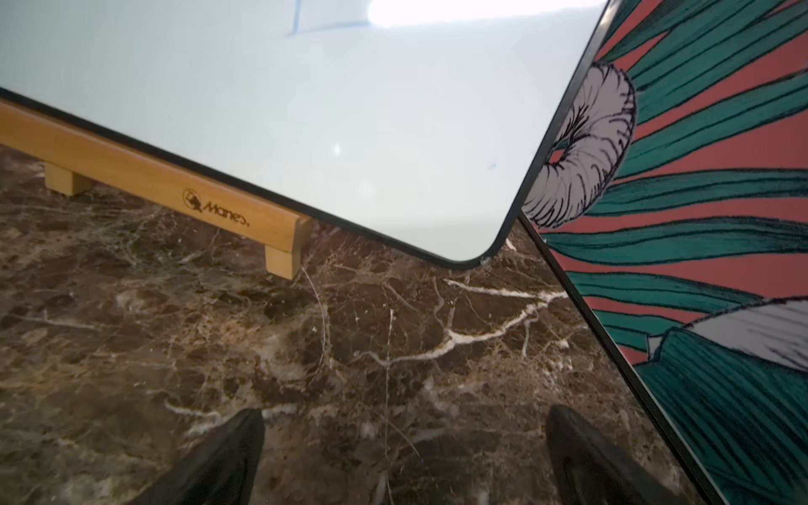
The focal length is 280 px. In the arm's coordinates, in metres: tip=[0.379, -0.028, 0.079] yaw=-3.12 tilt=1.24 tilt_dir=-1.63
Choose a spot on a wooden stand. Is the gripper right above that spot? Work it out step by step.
Wooden stand: at (82, 158)
Where the gripper would land: (370, 464)
Error right in the image ≈ -0.178 m
Error up in the image ≈ 0.113 m
Image right, in the arm's axes = (cos(yaw), sin(yaw)) = (cos(-3.12), sin(-3.12)) = (-1.000, -0.022)
Image up, in the arm's axes = (-sin(yaw), cos(yaw)) = (0.022, -1.000)
Move = error right × image right + error up × image up = -0.178 × (-1.000, -0.022) + 0.113 × (0.022, -1.000) = (0.180, -0.109) m
Target = tip + move = (0.379, -0.028) + (0.180, -0.109) = (0.559, -0.137) m
Length of the move = √(0.180² + (-0.109)²) = 0.210 m
Lined up (within 0.02 m)? 0.210 ≥ 0.02, so no
